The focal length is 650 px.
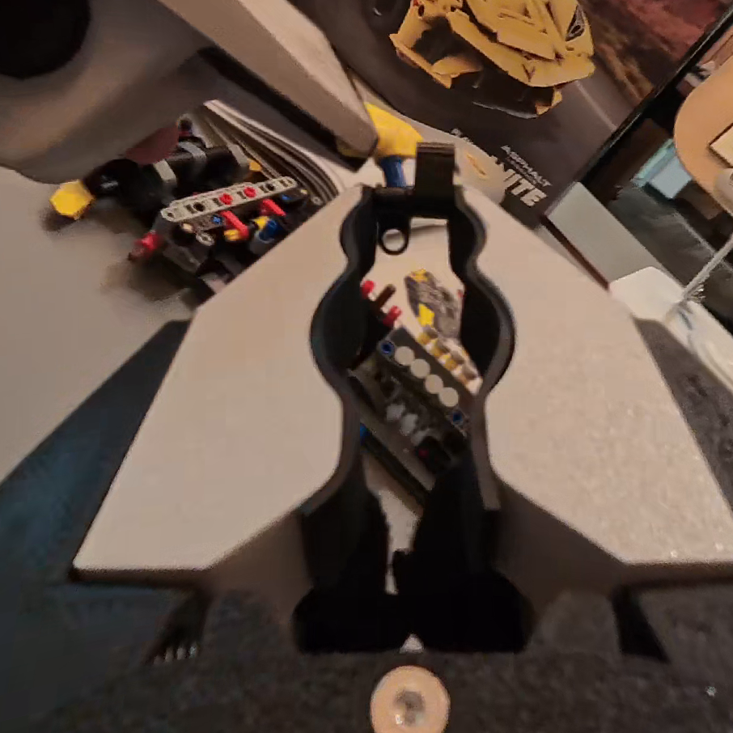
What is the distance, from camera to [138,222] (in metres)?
0.286

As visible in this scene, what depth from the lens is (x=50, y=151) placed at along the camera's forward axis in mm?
124

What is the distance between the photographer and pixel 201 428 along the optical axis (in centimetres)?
8.2

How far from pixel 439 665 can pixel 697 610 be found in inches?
0.98

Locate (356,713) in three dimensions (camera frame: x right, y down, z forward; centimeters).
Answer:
(0.0, 2.5, 5.5)

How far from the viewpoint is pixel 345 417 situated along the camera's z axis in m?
0.082

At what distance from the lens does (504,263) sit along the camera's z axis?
104 mm

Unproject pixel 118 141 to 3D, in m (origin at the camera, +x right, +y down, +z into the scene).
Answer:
(-0.055, -0.051, 0.144)

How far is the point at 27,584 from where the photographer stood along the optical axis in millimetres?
69

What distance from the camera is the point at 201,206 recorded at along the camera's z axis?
0.272m

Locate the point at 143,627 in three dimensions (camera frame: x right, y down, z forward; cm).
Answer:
(-2.0, 2.2, 6.5)

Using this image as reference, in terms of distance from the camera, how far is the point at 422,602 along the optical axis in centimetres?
23.2

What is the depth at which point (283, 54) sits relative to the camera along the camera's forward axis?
11.7cm
